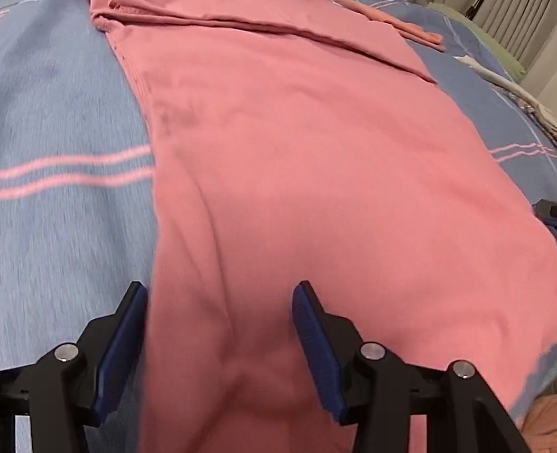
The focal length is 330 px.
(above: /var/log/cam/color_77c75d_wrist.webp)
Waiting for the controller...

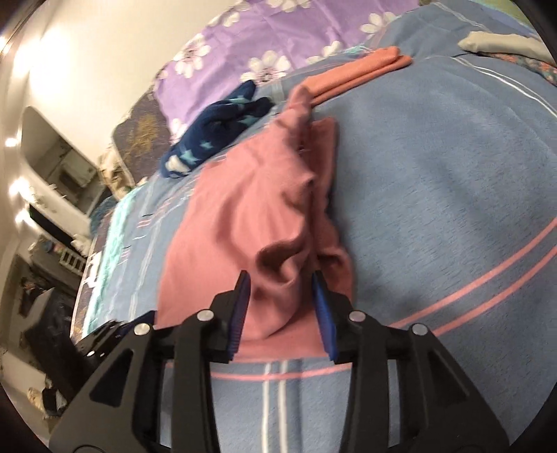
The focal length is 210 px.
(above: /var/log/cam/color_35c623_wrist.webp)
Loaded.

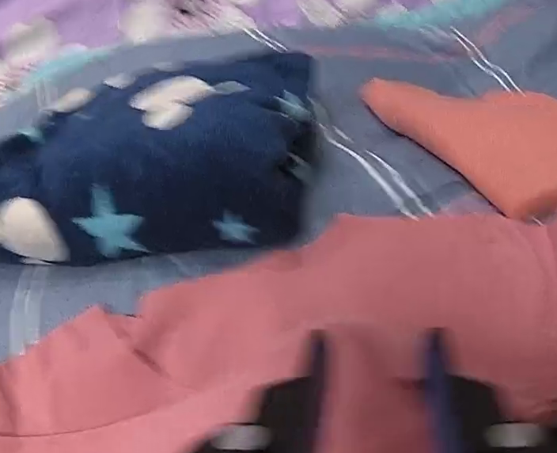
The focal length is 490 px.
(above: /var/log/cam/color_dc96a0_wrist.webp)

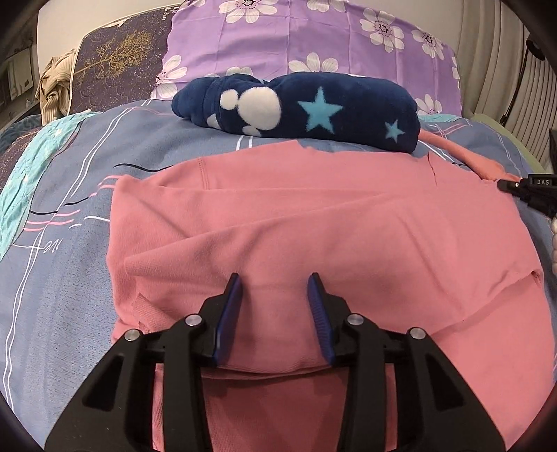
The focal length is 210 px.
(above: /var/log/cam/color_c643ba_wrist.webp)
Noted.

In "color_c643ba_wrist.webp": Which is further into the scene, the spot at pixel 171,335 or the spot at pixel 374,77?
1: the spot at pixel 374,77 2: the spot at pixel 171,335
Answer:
1: the spot at pixel 374,77
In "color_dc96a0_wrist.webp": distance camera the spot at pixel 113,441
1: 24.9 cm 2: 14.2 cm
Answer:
1: 24.9 cm
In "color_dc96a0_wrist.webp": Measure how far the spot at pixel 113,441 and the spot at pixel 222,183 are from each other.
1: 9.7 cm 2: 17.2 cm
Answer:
2: 17.2 cm
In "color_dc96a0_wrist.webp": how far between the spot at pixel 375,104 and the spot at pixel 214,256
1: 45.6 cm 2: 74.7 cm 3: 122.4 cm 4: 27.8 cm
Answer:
4: 27.8 cm
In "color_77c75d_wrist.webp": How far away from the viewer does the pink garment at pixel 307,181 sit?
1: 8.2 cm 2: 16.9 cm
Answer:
2: 16.9 cm
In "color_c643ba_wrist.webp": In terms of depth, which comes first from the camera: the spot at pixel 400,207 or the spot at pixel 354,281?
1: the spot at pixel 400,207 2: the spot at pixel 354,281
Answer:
2: the spot at pixel 354,281
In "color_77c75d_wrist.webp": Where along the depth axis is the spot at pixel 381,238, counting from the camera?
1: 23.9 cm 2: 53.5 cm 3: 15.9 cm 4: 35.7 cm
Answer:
3: 15.9 cm
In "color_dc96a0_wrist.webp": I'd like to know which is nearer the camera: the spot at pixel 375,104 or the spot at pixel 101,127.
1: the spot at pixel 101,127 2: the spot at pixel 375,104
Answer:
1: the spot at pixel 101,127
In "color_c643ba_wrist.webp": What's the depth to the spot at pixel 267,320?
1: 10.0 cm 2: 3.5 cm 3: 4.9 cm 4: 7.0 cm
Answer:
1: 10.0 cm
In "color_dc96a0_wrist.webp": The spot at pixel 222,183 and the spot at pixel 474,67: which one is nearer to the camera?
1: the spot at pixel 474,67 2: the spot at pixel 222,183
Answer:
2: the spot at pixel 222,183
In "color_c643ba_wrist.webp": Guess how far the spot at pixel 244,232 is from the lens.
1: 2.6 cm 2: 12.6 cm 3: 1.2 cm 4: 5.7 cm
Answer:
2: 12.6 cm
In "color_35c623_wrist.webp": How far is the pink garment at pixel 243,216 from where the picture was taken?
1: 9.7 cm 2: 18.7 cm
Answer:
2: 18.7 cm
